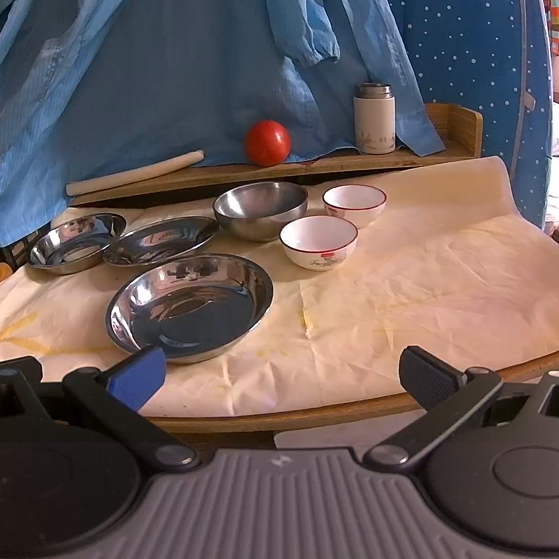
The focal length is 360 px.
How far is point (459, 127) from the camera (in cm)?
53.7
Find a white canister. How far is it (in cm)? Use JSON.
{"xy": [375, 103], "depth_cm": 49.8}
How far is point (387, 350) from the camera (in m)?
0.277
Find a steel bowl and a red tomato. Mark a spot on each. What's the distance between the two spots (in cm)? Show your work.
Steel bowl: at (191, 306), depth ≈ 35.6 cm
Red tomato: at (268, 141), depth ≈ 50.5 cm
Difference in the image plane ≈ 22.9 cm
Depth difference = 50.5 - 35.6 = 14.9 cm
Straight-line distance = sqrt(difference in the image plane^2 + depth difference^2) = sqrt(22.9^2 + 14.9^2) = 27.3 cm
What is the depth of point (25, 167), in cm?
41.1
